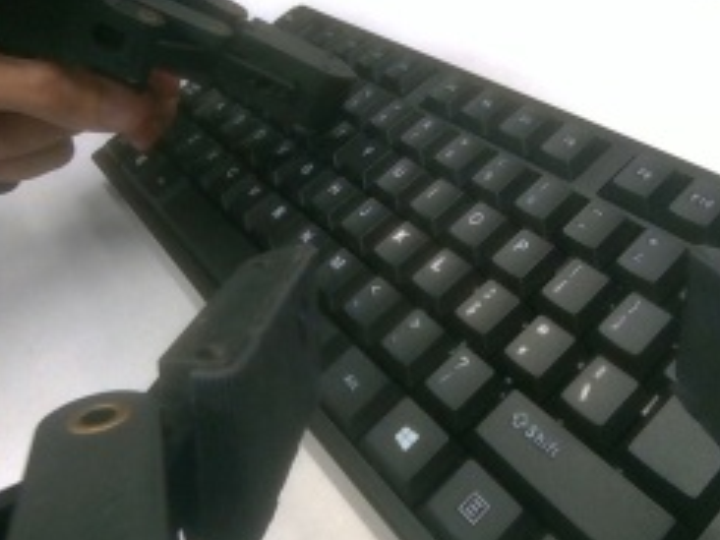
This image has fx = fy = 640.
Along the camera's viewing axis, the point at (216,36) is 207 mm out.
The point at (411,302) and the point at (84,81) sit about 130 mm from each other.
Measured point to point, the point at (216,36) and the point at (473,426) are 143 mm apart.
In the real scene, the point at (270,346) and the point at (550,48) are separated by 235 mm, point to point.
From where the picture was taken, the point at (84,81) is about 217 mm away.
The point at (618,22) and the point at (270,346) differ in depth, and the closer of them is the point at (270,346).
